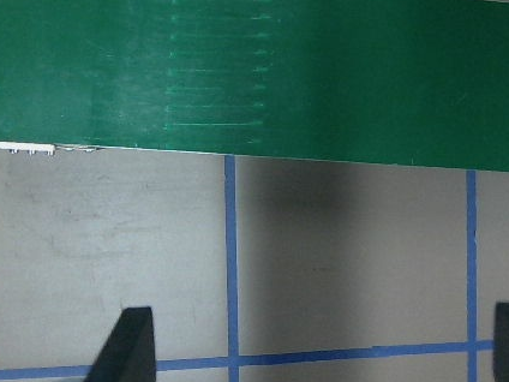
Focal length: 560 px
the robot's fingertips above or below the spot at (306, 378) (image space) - above
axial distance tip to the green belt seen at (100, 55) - 308 mm
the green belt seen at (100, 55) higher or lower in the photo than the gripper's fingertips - higher
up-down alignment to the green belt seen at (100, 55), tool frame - up: 76 mm
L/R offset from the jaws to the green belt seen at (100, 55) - left: 158 mm
